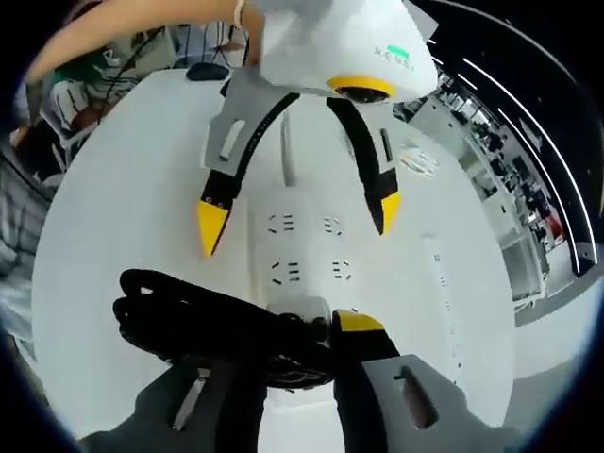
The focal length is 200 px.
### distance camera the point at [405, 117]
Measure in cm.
approx. 251 cm

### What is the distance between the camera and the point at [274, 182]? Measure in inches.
approx. 9 in

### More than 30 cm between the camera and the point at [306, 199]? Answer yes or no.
no

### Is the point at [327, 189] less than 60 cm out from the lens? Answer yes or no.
yes

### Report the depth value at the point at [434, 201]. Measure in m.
approx. 0.35 m

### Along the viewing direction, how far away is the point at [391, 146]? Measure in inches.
approx. 5 in

